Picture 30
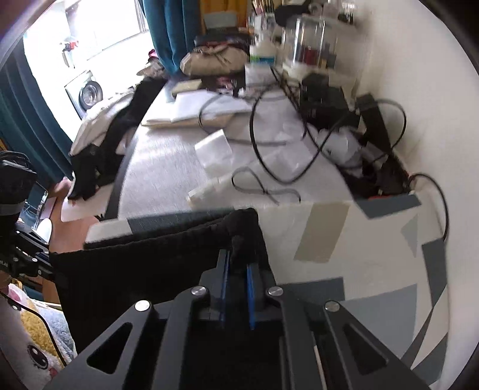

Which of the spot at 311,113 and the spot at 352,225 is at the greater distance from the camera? The spot at 311,113.
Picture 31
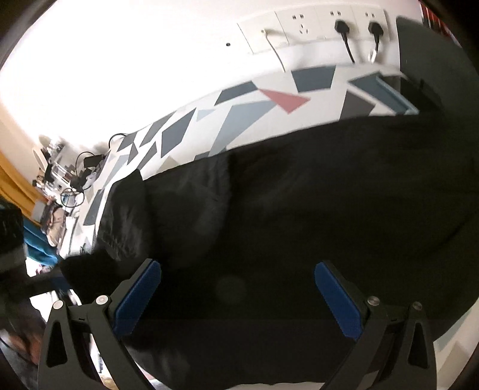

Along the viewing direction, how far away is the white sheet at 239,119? Roughly 12.0 in.
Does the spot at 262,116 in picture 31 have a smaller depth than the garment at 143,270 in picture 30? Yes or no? No.
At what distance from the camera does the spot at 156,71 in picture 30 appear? Roughly 36.0 in.
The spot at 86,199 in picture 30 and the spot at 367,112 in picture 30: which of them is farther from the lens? The spot at 86,199 in picture 30.
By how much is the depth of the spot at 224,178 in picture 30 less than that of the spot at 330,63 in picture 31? 2.5 in.
